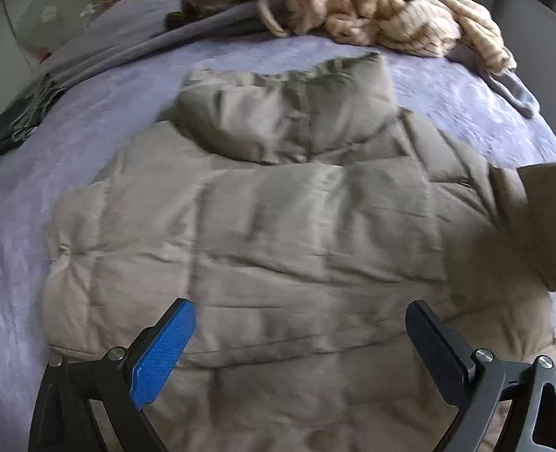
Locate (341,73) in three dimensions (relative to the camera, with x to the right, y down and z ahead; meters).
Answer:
(0.061, -0.152, 0.211)

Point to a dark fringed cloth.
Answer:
(16, 124)

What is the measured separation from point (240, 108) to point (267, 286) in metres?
0.156

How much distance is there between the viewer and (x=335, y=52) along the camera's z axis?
0.356m

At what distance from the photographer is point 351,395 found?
130mm

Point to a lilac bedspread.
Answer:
[51, 145]

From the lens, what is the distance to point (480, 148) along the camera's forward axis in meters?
0.245

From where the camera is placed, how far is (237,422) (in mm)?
124

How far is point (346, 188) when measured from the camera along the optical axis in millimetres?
183

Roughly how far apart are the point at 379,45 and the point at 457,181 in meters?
0.367

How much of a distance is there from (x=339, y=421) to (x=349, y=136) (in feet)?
0.755

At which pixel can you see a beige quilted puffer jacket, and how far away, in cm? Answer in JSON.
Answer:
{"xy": [280, 235], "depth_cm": 17.3}

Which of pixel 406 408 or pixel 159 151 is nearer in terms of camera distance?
pixel 406 408

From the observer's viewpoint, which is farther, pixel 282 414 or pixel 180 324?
pixel 282 414

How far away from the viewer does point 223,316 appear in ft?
0.506

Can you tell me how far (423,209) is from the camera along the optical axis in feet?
0.561

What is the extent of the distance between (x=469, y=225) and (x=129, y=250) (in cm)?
29.0

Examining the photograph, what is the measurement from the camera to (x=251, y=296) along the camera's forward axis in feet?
0.524

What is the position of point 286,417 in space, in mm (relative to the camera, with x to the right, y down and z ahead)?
(3, 121, 125)

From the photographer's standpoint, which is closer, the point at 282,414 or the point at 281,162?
the point at 282,414
